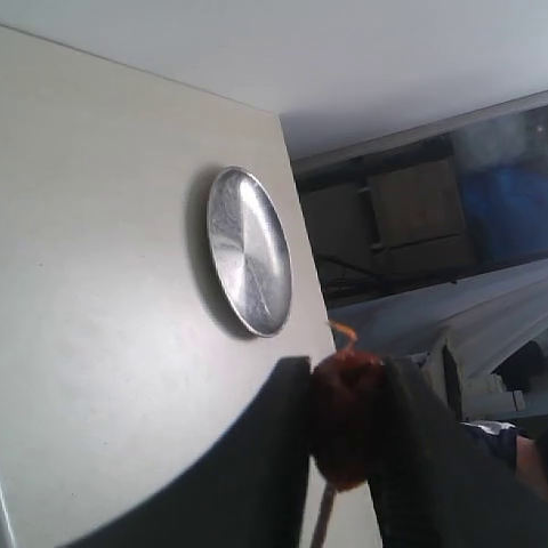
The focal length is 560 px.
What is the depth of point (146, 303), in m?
0.473
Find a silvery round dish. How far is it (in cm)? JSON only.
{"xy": [248, 244], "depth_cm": 67.7}
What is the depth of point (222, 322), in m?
0.581
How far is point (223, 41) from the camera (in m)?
0.536
